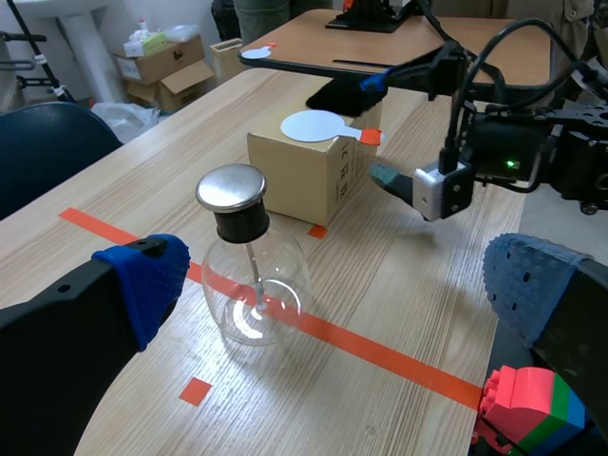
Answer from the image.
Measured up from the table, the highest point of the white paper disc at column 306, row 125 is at 4.1 inches.
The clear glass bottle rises 6.0 inches from the table.
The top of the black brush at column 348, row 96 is 4.4 inches above the table.
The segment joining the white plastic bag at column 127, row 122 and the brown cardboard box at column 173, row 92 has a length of 11.9 inches.
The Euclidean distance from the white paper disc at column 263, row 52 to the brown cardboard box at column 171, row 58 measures 59.1 inches.
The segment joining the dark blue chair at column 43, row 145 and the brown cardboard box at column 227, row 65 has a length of 61.5 inches.
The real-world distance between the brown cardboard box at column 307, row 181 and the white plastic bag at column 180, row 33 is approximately 84.4 inches.
